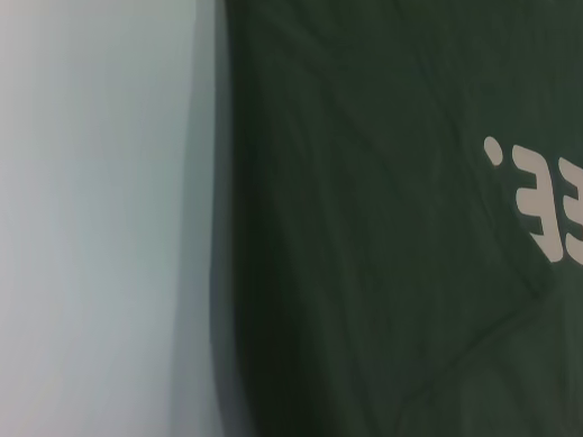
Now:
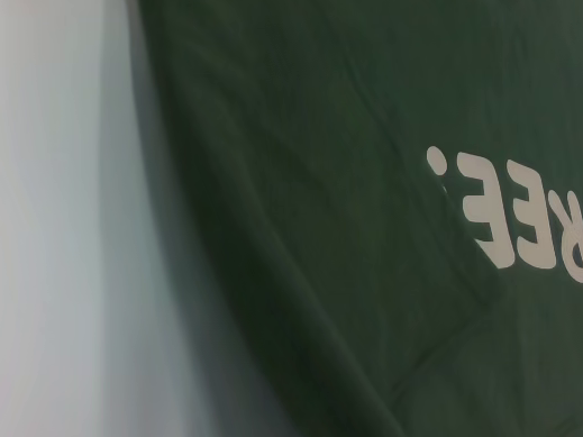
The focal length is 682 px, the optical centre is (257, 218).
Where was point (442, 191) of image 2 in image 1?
[497, 180]
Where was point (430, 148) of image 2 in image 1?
[488, 138]
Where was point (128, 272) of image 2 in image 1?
[207, 226]
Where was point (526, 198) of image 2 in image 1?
[575, 196]
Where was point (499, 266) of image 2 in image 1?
[551, 260]
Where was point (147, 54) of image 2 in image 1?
[230, 20]
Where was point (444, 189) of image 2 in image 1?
[499, 178]
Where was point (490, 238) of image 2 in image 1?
[540, 232]
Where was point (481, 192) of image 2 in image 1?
[534, 186]
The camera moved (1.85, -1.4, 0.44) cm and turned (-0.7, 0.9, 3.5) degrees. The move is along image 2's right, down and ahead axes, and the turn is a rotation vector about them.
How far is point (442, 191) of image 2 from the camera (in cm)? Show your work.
Match in image 1: (497, 180)
Lens distortion: small
With the camera's turn undone = (497, 180) rotated by (0.7, -0.9, -3.5) degrees = (482, 158)
Disparity in x = 482 - 442 = 40 px
Pixels from centre = 482 - 257 = 225 px
Depth = (focal length * move right - pixels from centre * move ahead) / disparity = (682 * 1.85 - 225 * 0.44) / 40 = (1261.7 - 99) / 40 = 1162.7 / 40 = 29.1 cm
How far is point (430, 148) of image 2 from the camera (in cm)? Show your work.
Match in image 1: (488, 138)
Lens distortion: small
With the camera's turn undone = (488, 138) rotated by (0.7, -0.9, -3.5) degrees = (471, 116)
Disparity in x = 471 - 430 = 41 px
Pixels from centre = 471 - 257 = 214 px
Depth = (focal length * move right - pixels from centre * move ahead) / disparity = (682 * 1.85 - 214 * 0.44) / 41 = (1261.7 - 94.16) / 41 = 1167.54 / 41 = 28.5 cm
